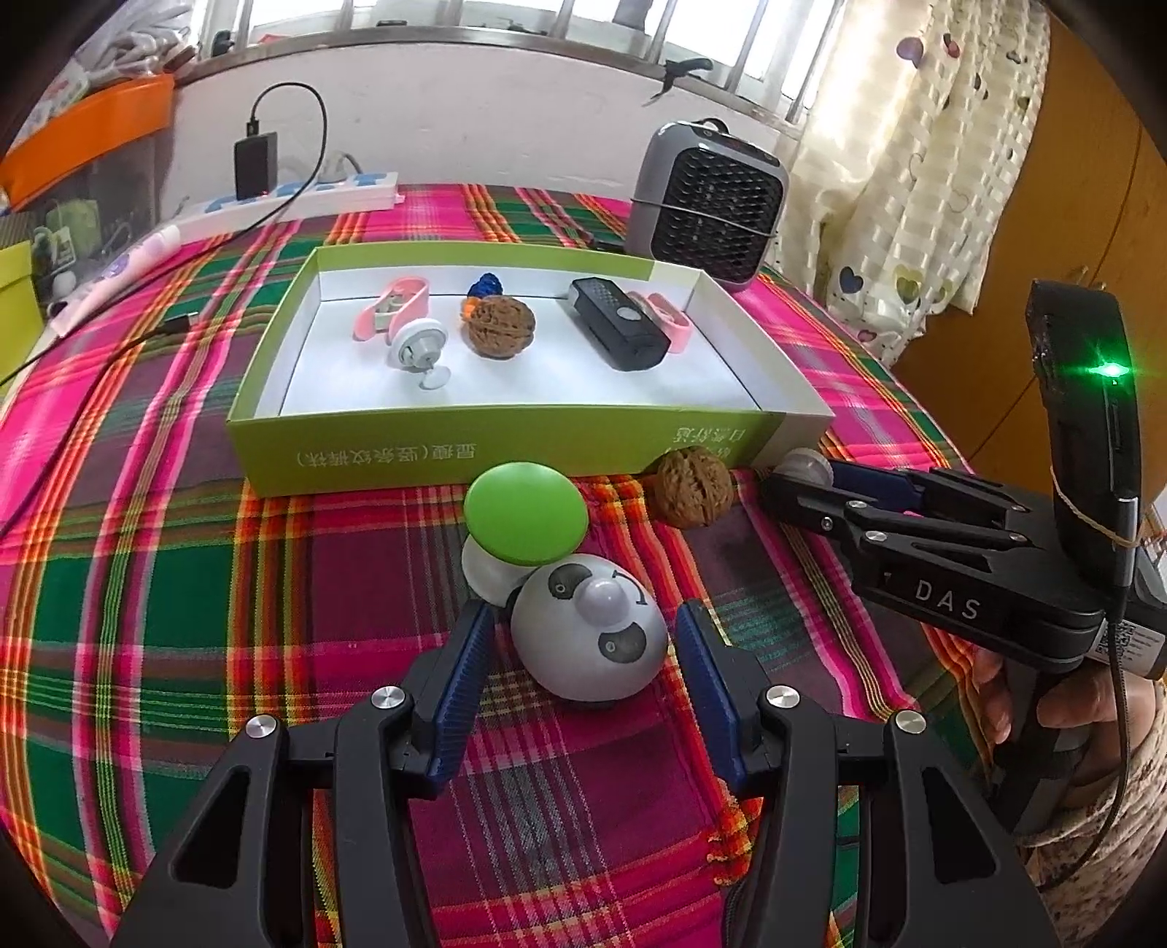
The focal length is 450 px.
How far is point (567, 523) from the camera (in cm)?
11.9
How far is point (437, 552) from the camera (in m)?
0.137
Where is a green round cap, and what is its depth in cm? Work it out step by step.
Location: (524, 511)
Opposite edges: (466, 494), (584, 533)
Apparent span = √((584 − 466)² + (533 − 494)²) = 124 px
Actual span ≈ 3.3 cm
Depth = focal length × actual span / apparent span = 450 × 3.3 / 124 = 12.0 cm
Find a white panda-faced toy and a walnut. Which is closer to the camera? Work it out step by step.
White panda-faced toy: at (589, 633), depth ≈ 11.1 cm
Walnut: at (694, 485), depth ≈ 15.5 cm
Comparison: 11.1 < 15.5
Answer: white panda-faced toy
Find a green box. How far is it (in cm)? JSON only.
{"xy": [411, 445], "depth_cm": 13.1}
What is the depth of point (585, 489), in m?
0.165
